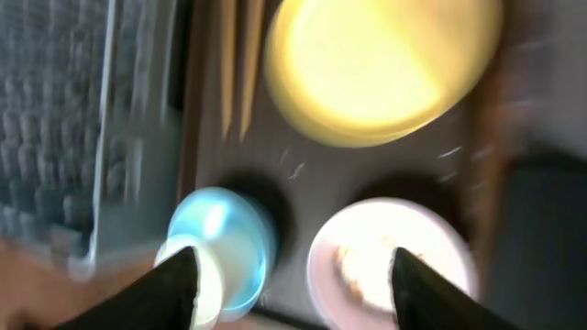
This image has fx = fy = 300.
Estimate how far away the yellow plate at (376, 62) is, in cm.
27.1
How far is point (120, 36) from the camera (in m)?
0.28
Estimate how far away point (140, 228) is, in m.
0.33
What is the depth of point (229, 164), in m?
0.34
